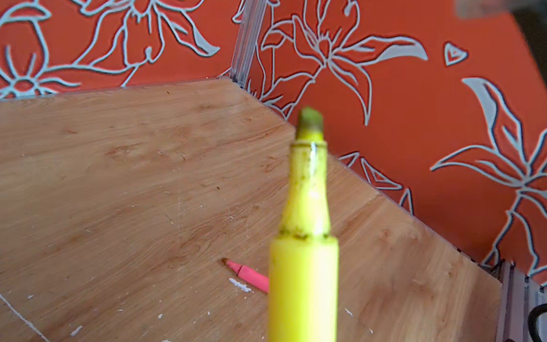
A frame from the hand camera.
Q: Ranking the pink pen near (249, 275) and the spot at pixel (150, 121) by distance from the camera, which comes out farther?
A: The spot at pixel (150, 121).
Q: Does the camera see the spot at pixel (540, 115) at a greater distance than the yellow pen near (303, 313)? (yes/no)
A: Yes.
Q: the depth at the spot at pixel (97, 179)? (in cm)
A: Approx. 42.6 centimetres.
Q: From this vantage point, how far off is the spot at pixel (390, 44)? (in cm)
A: Approx. 63.9 centimetres.
